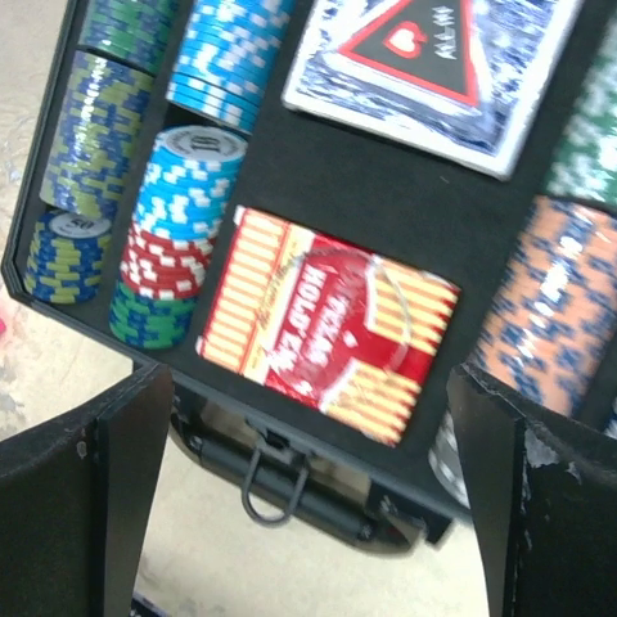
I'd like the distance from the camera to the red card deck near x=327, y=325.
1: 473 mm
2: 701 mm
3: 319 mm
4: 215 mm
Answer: 4
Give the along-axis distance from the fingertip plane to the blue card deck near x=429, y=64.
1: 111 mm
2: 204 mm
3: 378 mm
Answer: 1
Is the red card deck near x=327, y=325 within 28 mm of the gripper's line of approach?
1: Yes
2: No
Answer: 2
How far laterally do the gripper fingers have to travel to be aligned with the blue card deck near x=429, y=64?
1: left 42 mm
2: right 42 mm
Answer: 2
